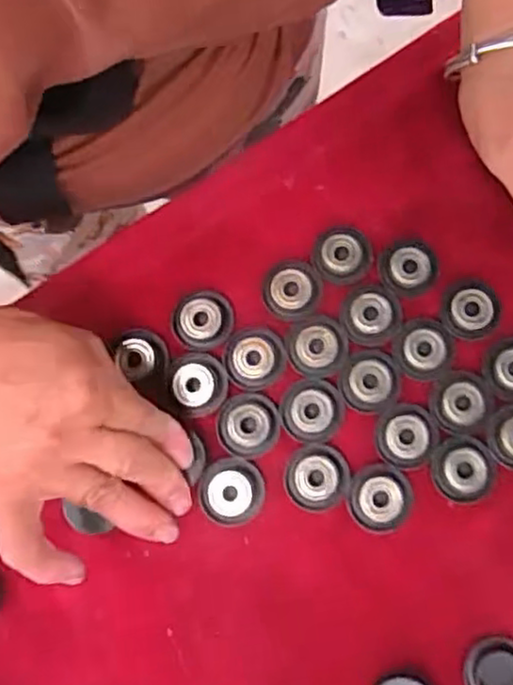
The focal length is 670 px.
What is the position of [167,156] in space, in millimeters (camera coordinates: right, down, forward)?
(-44, -93, 338)

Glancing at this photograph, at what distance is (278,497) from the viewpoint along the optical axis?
0.359 m

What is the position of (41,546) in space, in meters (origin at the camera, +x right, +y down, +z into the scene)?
(-0.091, 0.086, 0.309)

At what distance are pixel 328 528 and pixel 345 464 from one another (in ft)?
0.112

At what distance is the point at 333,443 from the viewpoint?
0.356 meters

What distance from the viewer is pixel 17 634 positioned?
1.171ft

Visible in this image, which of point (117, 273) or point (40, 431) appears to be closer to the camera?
point (40, 431)

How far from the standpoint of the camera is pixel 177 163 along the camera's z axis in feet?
1.134

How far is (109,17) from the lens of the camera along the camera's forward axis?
208mm

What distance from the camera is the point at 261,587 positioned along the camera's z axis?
35.2cm

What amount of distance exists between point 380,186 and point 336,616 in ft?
0.744

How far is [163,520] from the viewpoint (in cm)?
33.8

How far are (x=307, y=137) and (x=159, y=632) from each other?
0.271 metres

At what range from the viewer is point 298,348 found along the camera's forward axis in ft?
1.183

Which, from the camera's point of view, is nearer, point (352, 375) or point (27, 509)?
point (27, 509)

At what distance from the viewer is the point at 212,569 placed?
35.5 centimetres

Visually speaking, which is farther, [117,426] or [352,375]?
[352,375]

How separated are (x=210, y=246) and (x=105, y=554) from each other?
169 millimetres

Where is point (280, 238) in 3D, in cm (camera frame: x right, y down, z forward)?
(1.4, -5.9, 37.7)

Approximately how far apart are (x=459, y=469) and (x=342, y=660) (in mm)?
109

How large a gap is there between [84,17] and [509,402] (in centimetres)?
26.7
